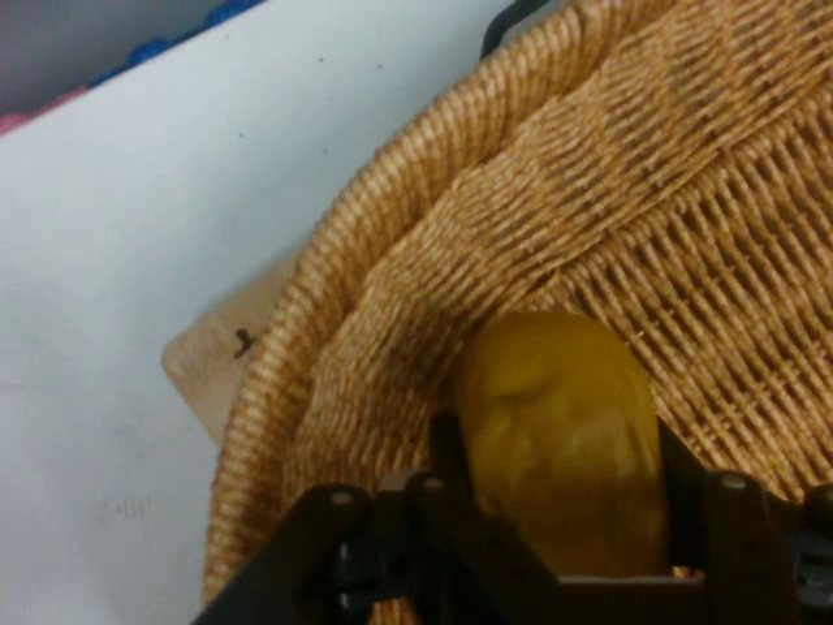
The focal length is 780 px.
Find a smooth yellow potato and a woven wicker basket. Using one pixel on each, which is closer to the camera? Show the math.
Smooth yellow potato: pixel (561, 431), depth ≈ 15.3 cm
Woven wicker basket: pixel (391, 285), depth ≈ 19.7 cm
Depths: 15.3 < 19.7
Closer: smooth yellow potato
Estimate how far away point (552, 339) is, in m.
0.167
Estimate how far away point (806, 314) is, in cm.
22.6
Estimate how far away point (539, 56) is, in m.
0.167
